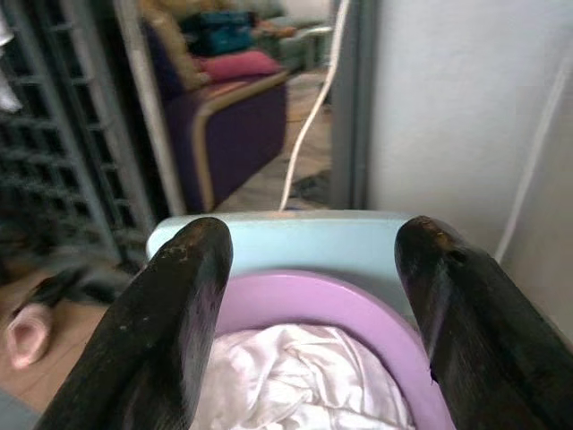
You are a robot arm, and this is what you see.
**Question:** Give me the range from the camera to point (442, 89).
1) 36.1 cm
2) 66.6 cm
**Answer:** 2

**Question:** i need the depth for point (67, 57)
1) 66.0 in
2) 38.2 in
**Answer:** 2

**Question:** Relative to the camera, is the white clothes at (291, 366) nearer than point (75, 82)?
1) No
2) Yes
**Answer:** 2

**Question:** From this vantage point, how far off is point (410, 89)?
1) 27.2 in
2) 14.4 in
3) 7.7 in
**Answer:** 1

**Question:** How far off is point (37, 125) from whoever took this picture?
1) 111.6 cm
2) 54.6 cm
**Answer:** 1

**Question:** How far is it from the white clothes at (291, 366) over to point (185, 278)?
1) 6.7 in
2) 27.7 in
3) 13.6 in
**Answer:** 3

